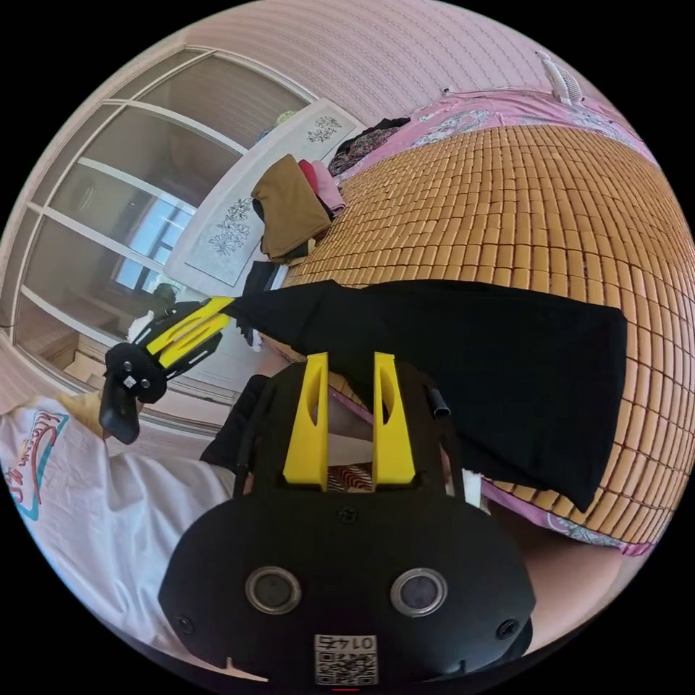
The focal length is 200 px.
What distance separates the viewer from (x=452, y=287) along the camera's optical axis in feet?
0.743

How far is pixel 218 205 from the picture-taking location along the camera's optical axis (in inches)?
32.17

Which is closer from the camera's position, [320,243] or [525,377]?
[525,377]

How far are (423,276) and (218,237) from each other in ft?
3.807

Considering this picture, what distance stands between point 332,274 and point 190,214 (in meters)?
1.163

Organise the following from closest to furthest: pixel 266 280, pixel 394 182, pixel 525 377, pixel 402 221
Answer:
pixel 525 377
pixel 402 221
pixel 394 182
pixel 266 280

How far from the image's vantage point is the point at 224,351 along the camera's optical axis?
1.214m

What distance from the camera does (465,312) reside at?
204mm

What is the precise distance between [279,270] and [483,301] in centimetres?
69.7

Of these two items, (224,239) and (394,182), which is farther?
(224,239)

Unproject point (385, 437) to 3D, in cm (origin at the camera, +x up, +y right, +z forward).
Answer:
(-3.0, 1.3, 7.0)

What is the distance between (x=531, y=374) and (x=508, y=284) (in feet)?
0.360

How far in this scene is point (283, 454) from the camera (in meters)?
0.064

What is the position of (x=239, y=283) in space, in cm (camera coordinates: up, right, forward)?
(41.0, -62.8, 103.0)

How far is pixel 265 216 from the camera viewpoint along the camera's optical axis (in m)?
0.580

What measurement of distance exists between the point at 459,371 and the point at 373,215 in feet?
1.482

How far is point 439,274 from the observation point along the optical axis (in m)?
0.260

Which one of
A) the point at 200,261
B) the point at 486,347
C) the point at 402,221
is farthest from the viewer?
the point at 200,261

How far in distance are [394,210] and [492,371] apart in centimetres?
41.6

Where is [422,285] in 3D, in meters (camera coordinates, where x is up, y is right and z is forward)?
(0.094, 0.099, 0.258)

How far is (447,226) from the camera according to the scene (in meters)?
0.278

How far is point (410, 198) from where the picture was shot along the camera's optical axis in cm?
37.4

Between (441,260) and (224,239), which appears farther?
(224,239)
